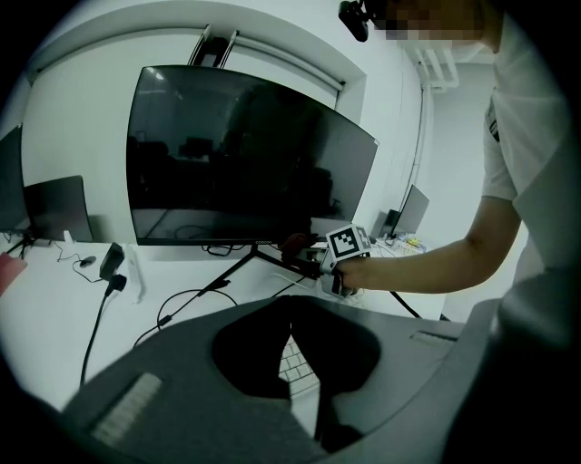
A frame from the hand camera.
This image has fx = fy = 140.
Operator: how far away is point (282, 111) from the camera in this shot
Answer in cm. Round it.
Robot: The depth is 23 centimetres.
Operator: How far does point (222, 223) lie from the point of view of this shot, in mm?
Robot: The depth is 286 millimetres.
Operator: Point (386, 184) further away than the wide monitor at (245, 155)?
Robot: Yes
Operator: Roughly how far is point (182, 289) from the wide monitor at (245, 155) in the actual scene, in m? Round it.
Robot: Just about 0.34 metres.
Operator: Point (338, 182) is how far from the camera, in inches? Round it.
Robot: 14 inches.
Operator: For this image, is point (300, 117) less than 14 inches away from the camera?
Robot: Yes
